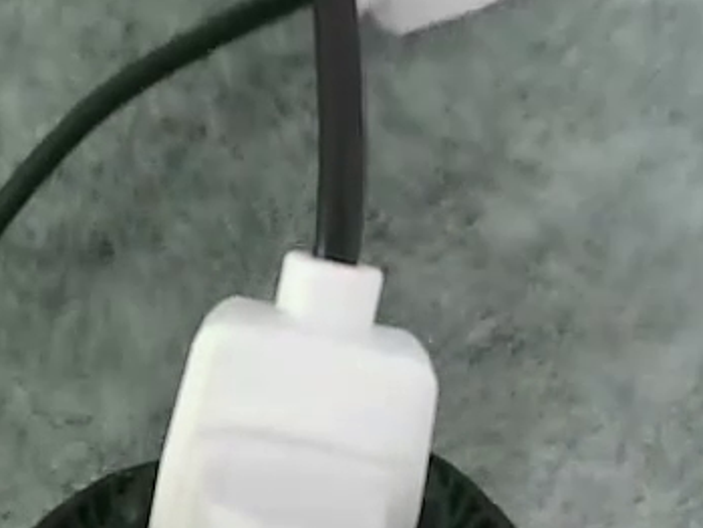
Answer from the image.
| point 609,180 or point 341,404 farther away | point 609,180 |
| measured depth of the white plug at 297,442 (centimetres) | 10.4 |
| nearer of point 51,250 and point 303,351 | point 303,351 |
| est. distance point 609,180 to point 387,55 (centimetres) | 3.9 |
